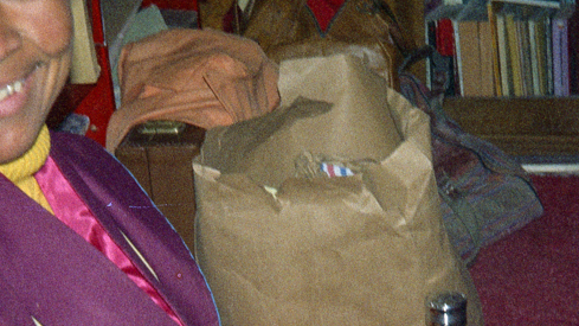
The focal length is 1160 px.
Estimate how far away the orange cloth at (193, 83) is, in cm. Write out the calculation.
Edges: (108, 124), (278, 82)
Physical size: about 37.0 cm
Apparent size = sqrt((278 - 108)^2 + (124 - 82)^2) = 175 px
Depth = focal length * physical size / apparent size = 1160 * 37.0 / 175 = 245.3 cm
